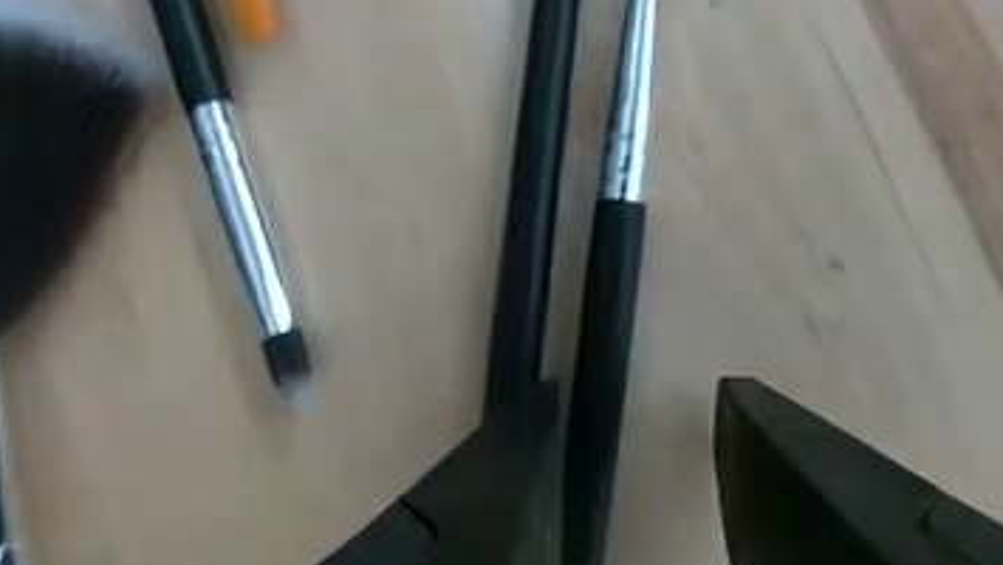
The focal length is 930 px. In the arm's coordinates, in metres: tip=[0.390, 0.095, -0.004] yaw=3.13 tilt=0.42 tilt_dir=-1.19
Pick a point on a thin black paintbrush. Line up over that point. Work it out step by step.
Thin black paintbrush: pixel (614, 252)
Where the gripper would land: (660, 422)
Offset right in the image ≈ -0.005 m
Offset up in the image ≈ 0.022 m
Image right, in the arm's axes = (cos(yaw), sin(yaw)) = (cos(3.13), sin(3.13)) = (-1.000, 0.012)
Image up, in the arm's axes = (-sin(yaw), cos(yaw)) = (-0.012, -1.000)
Move = offset right × image right + offset up × image up = -0.005 × (-1.000, 0.012) + 0.022 × (-0.012, -1.000) = (0.005, -0.022) m
Goal = tip + move = (0.390, 0.095) + (0.005, -0.022) = (0.395, 0.073) m
Distance to move = √(0.005² + (-0.022)²) = 0.023 m
Already lined up (within 0.02 m)? 0.023 ≥ 0.02, so no
